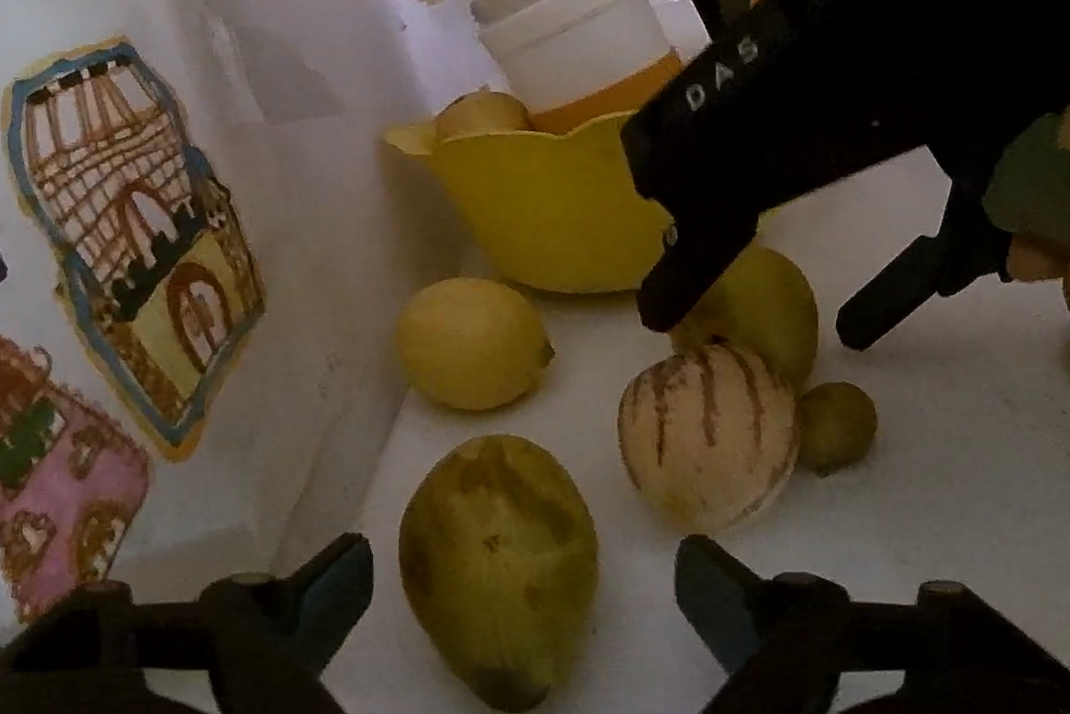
- To reach the small round fruit near x=835, y=425 from the image centre, should the gripper move towards or away from the image's left edge?
- Away from.
- In a left-right flipped copy of this picture, which side would the striped melon be on relative to the long green-yellow mango, left or right?
- Left.
- From the middle of the image, which direction, right or left, should a sideways sweep go so that it meets the striped melon on its way to the border?
- Right.
- In a vertically flipped version of this photo, is the small round fruit near x=835, y=425 on the left or right?
- Right.
- Suppose the image is rotated 180 degrees. Which of the lemon or the long green-yellow mango would end up nearer the top edge?
- The long green-yellow mango.
- Were the photo printed and hung upside down on a wall, which of the long green-yellow mango or the lemon would be seen nearer the floor?
- The lemon.
